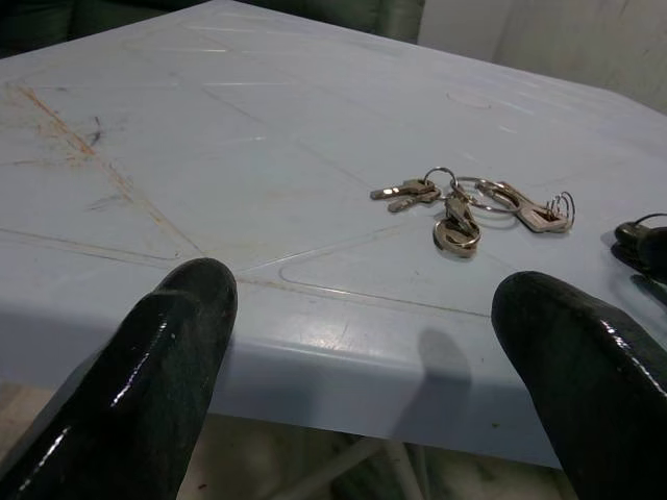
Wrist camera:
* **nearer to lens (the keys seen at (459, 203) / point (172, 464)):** Point (172, 464)
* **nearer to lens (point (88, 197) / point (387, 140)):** Point (88, 197)
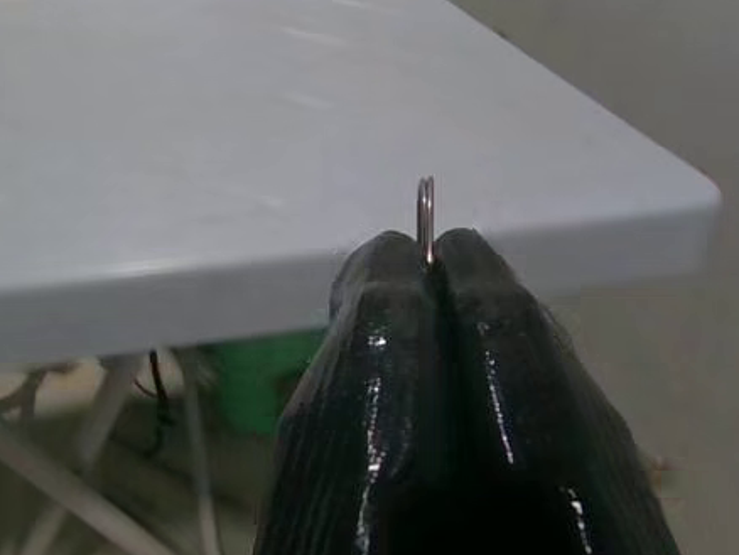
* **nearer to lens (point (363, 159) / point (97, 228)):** Point (97, 228)
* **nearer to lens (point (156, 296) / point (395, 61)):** Point (156, 296)
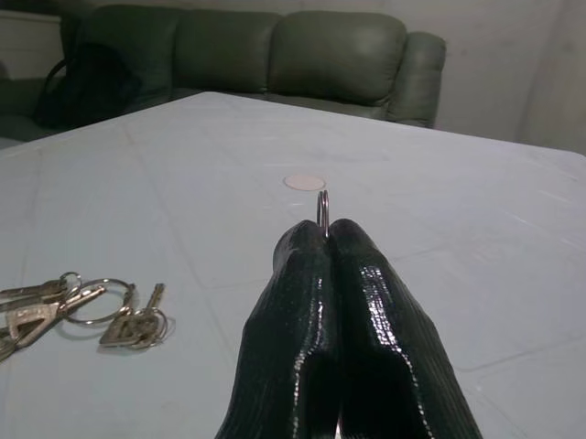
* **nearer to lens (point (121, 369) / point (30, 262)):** Point (121, 369)
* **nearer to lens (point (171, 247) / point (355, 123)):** Point (171, 247)
